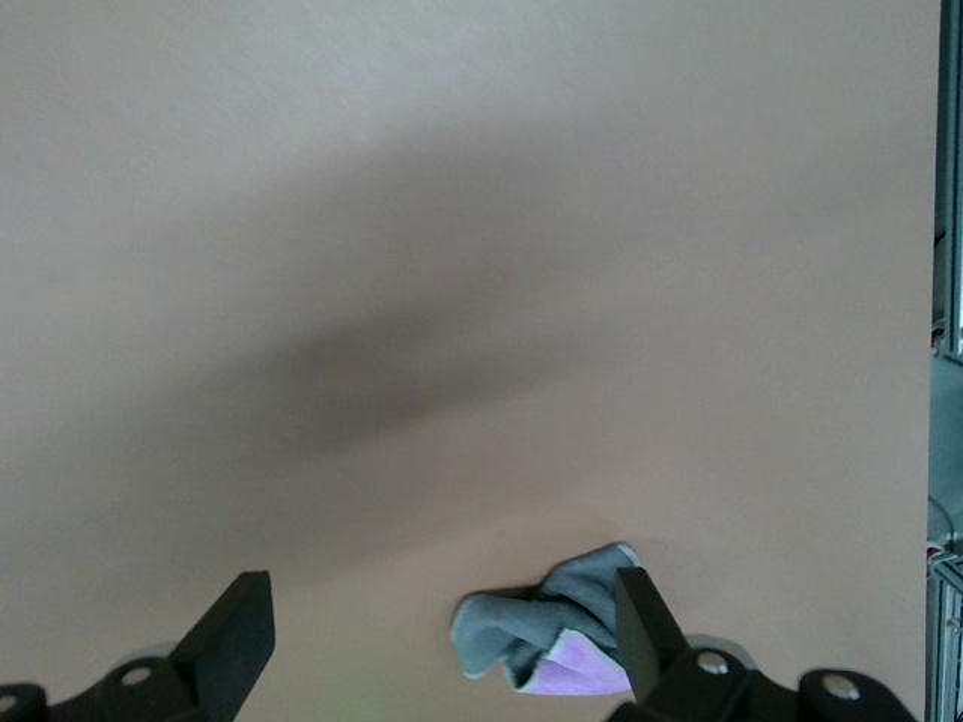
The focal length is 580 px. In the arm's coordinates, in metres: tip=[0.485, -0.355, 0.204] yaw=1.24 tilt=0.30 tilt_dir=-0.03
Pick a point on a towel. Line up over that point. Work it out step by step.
Towel: at (549, 638)
Spot straight below the gripper: (430, 323)
Error right in the picture: about 0.074 m
Error up in the picture: about -0.231 m
Picture right, in the arm's axes = (cos(yaw), sin(yaw)) = (cos(1.24), sin(1.24)) = (0.325, 0.946)
Picture up, in the arm's axes = (-sin(yaw), cos(yaw)) = (-0.946, 0.325)
Move = error right * picture right + error up * picture up = 0.074 * (0.325, 0.946) + (-0.231) * (-0.946, 0.325) = (0.243, -0.005) m
Target = tip + move = (0.485, -0.355) + (0.243, -0.005) = (0.728, -0.360) m
Length of the move = sqrt(0.243^2 + (-0.005)^2) = 0.243 m
Lined up before moving (within 0.02 m)? 0.243 >= 0.02, so no
